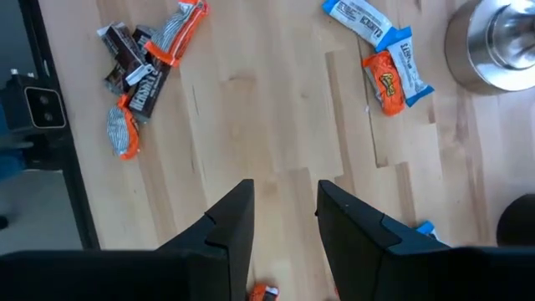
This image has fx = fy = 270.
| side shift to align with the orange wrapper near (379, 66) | Right 0.13 meters |
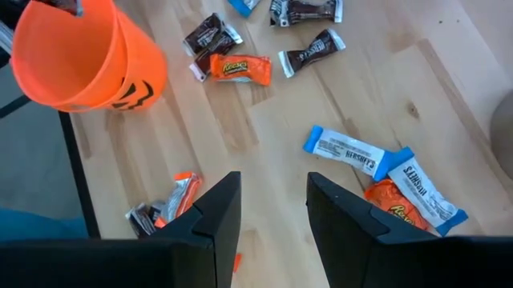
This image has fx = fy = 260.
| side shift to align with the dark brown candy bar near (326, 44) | Right 0.07 meters |
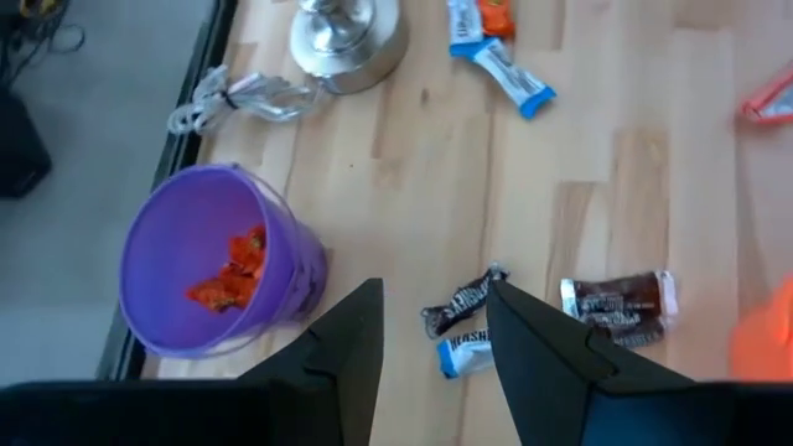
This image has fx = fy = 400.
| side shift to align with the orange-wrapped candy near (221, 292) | Left 0.17 meters |
